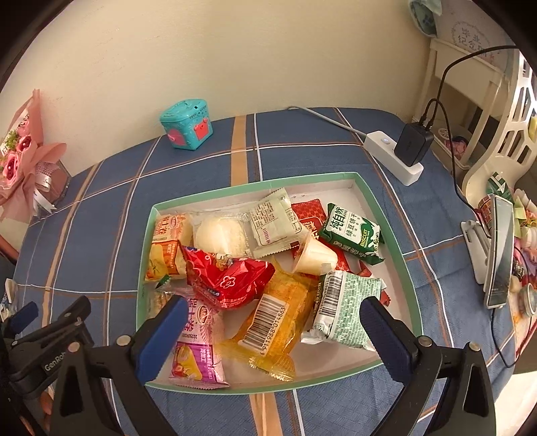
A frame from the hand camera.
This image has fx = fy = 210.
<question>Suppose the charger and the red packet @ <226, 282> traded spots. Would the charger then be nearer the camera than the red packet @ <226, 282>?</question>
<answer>yes</answer>
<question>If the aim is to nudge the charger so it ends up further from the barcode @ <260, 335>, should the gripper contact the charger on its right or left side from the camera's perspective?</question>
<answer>left</answer>
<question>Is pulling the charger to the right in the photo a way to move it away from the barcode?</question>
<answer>yes</answer>
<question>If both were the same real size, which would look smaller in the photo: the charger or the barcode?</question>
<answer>the charger</answer>
